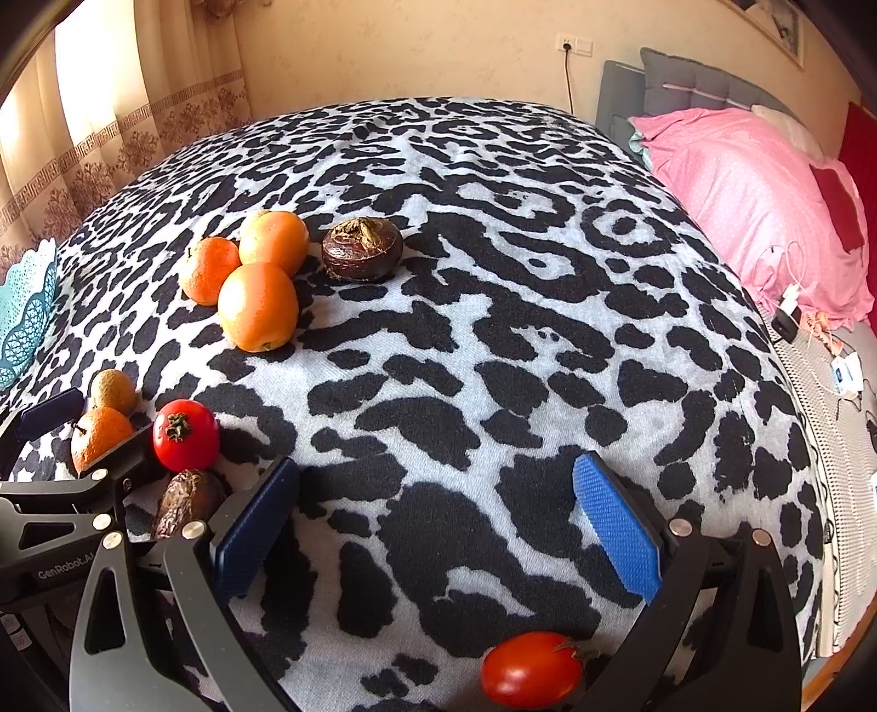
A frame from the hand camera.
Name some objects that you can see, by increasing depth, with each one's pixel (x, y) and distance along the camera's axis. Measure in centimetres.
brown wrinkled fruit: [191, 495], 8.2 cm
red tomato: [186, 434], 9.3 cm
orange fruit: [258, 306], 12.1 cm
orange fruit: [204, 270], 14.0 cm
orange fruit: [280, 238], 14.4 cm
brown wrinkled fruit: [357, 249], 14.8 cm

